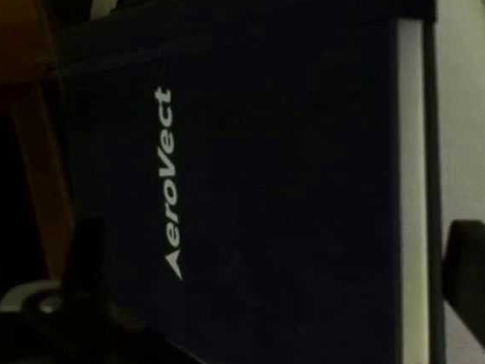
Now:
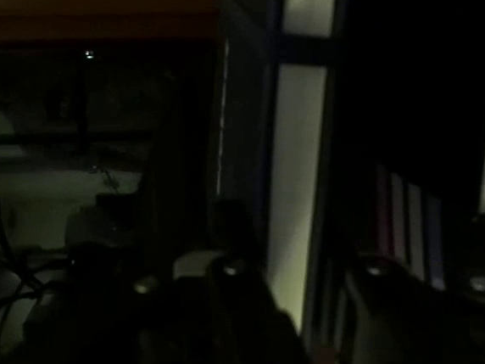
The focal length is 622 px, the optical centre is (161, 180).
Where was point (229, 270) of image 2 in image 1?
on the gripper
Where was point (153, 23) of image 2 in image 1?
out of view
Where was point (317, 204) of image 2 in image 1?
moved
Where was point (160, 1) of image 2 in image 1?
out of view
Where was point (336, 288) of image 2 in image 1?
on the gripper
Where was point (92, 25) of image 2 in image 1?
out of view
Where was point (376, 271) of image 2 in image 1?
on the gripper
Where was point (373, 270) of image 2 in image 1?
on the gripper
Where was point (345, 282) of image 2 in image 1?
on the gripper
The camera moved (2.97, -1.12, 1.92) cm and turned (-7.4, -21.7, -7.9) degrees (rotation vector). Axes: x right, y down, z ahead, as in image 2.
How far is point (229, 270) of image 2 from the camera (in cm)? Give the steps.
Same point in image 1: it moves with the camera, so can't triangulate
Estimated depth ≈ 12.7 cm
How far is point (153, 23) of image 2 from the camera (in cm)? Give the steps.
Same point in image 1: out of view, so can't triangulate
Estimated depth ≈ 38.9 cm
